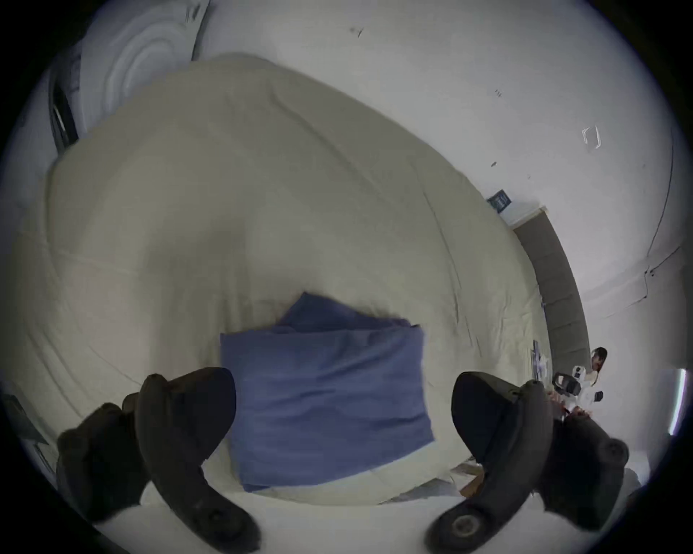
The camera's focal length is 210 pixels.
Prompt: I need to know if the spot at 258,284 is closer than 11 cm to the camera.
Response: No.

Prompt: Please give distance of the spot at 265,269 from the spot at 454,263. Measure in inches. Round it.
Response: My estimate is 15 in.

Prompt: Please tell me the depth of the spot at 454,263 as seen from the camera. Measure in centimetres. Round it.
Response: Close to 41 cm.

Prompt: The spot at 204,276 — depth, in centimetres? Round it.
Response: 17 cm.

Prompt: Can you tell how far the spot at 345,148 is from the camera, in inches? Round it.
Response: It's about 14 in away.

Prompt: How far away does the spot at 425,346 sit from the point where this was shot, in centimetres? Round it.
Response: Roughly 27 cm from the viewpoint.

